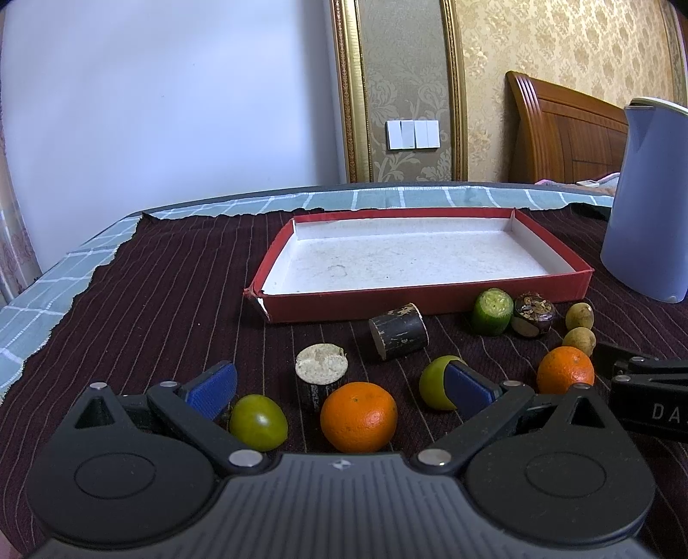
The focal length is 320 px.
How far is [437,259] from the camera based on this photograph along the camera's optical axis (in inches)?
14.00

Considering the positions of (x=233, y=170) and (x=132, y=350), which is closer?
(x=132, y=350)

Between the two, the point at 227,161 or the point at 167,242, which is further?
the point at 227,161

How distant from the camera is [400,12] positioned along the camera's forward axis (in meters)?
0.700

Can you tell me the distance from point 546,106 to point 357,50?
741 millimetres

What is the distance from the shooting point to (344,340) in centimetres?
25.6

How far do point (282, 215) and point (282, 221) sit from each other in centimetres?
2.5

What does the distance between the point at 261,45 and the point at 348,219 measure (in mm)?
770

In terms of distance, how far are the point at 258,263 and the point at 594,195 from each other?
739 millimetres

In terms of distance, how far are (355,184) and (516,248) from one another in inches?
16.41

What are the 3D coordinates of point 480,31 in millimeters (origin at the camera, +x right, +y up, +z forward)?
(495, 903, 791)

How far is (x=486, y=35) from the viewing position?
800 mm

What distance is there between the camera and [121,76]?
688 mm

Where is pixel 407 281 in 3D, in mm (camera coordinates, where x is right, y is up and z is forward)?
(67, 5, 322)

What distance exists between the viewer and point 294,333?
0.270 metres

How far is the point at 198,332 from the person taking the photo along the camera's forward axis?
0.277 metres

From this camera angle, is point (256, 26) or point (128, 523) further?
point (256, 26)

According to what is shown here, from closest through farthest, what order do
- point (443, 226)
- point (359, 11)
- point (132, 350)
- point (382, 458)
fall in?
1. point (382, 458)
2. point (132, 350)
3. point (443, 226)
4. point (359, 11)

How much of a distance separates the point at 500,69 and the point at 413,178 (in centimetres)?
58.2

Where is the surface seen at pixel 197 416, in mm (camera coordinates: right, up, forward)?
(-39, -35, 76)

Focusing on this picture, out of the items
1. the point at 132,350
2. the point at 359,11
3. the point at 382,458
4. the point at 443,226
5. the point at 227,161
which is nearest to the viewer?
the point at 382,458

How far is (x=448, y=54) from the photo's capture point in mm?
783

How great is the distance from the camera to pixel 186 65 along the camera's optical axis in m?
0.736
